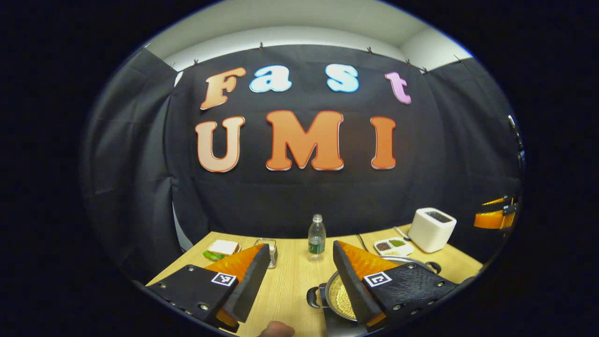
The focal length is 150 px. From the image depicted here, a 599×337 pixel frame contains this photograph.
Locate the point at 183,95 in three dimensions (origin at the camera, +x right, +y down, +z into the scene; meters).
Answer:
(-0.769, -0.571, 0.647)

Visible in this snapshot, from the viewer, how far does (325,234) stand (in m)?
0.459

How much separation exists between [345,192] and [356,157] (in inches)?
7.52

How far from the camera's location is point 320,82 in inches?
25.10

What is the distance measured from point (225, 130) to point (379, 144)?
2.546 ft

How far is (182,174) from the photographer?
27.49 inches

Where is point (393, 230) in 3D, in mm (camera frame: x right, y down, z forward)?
(492, 348, 602)

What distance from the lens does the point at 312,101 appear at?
0.644 metres

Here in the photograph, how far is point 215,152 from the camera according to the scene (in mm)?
706

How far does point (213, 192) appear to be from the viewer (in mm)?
735

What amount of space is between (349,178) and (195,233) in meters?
0.998

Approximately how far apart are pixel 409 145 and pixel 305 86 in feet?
2.101

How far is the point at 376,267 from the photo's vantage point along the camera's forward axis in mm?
76

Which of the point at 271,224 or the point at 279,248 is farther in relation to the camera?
the point at 271,224

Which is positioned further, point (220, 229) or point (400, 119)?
point (220, 229)

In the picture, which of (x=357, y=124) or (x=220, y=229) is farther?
(x=220, y=229)

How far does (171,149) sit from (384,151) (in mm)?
1183

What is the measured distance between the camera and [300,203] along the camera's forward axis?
0.710 m

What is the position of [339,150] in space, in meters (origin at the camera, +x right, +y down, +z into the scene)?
(0.187, -0.104, 0.659)

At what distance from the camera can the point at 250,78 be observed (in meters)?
0.649

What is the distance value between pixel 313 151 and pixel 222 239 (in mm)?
658
